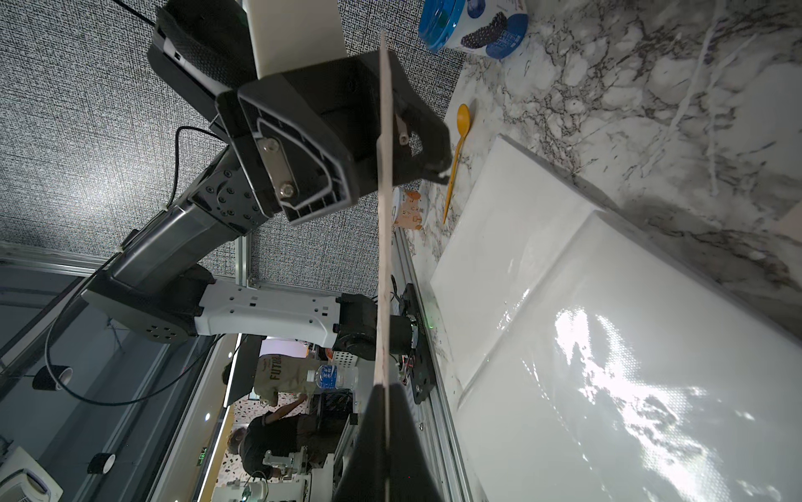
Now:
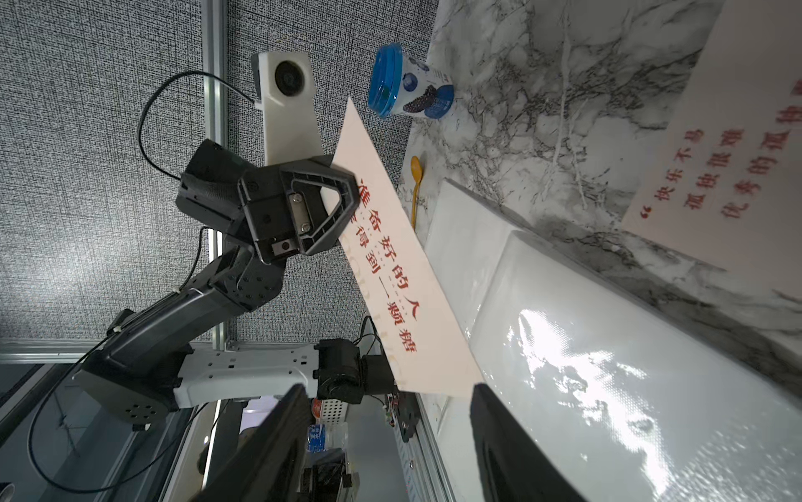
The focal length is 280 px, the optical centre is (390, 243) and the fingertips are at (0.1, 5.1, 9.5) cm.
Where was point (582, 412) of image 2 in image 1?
[659, 447]
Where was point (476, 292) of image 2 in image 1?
[526, 275]
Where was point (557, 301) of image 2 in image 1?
[643, 309]
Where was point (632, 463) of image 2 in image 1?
out of view
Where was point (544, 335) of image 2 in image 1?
[620, 347]
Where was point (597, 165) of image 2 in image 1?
[751, 136]
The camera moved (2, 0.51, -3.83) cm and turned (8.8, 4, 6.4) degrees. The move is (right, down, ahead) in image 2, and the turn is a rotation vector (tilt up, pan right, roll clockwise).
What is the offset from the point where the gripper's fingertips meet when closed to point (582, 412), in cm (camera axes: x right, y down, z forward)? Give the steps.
In image 1: (659, 447)
Lens distortion: small
With the camera's turn undone = (659, 447) rotated by (-8.8, -4, -6.4) degrees = (677, 470)
Parallax in x = 677 - 582 = 95 px
Pixels from centre = 677 - 390 = 287 px
Depth = (focal length * move right - pixels from centre * move ahead) / parallax = (280 * 2 - 287 * (-3.83)) / 95 = (560 - (-1099.21)) / 95 = 1659.21 / 95 = 17.5 cm
Right of the camera ~ 12.1 cm
Down from the camera ~ 9.8 cm
Offset = (right, down, depth) - fingertips = (12.1, 9.8, 17.5) - (0.1, 5.1, 9.5) = (12.0, 4.7, 8.0) cm
Between the fingers? no
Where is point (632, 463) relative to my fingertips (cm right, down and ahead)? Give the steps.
In image 1: out of view, so can't triangulate
Depth by eye ~ 15.4 cm
Right of the camera ~ 13.3 cm
Down from the camera ~ 11.3 cm
Offset = (right, down, depth) - fingertips = (13.3, 11.3, 15.4) - (0.1, 5.1, 9.5) = (13.2, 6.2, 5.9) cm
Between the fingers? no
